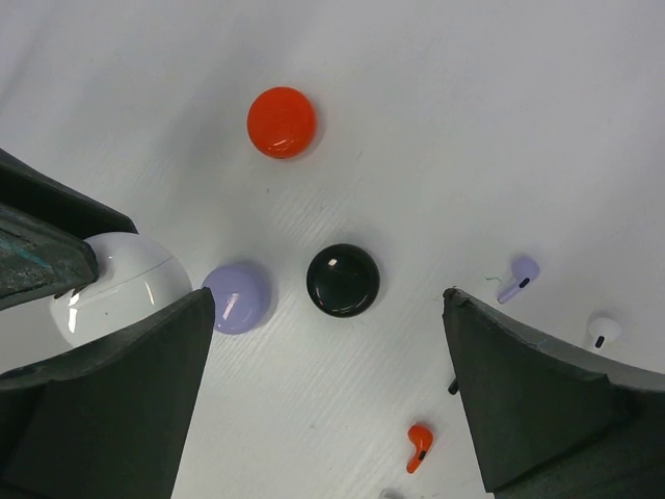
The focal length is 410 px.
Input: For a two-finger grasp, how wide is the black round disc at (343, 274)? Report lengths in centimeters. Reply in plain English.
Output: I'd estimate 4.8 cm.
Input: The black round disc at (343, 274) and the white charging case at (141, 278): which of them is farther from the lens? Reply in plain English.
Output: The black round disc, it's more distant.
